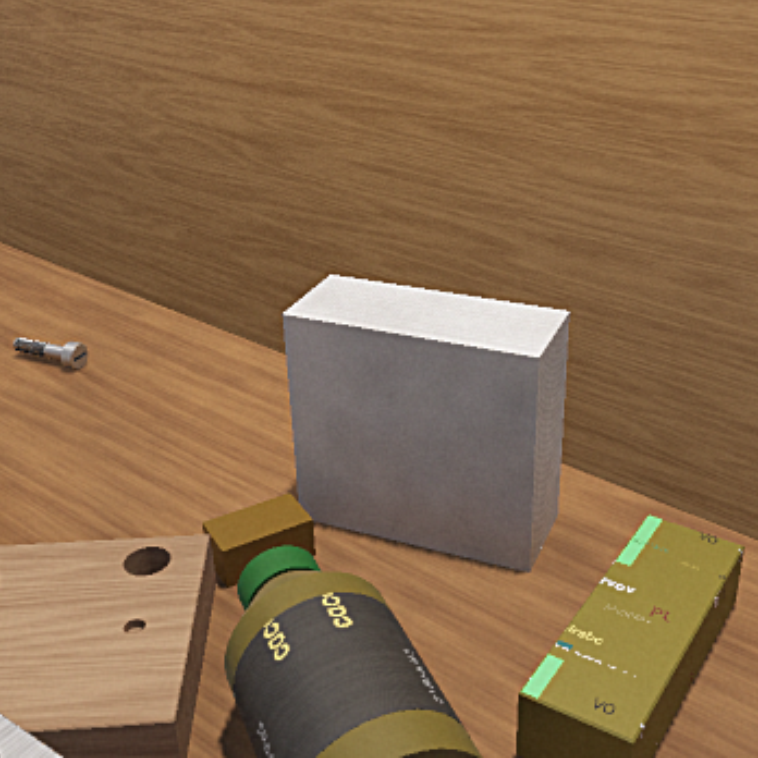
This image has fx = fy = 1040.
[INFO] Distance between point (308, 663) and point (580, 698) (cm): 8.7 cm
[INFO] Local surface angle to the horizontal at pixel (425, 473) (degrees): 90°
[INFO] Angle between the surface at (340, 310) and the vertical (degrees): 90°
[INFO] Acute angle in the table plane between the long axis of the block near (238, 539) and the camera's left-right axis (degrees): 29°
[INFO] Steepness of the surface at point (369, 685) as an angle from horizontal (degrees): 4°
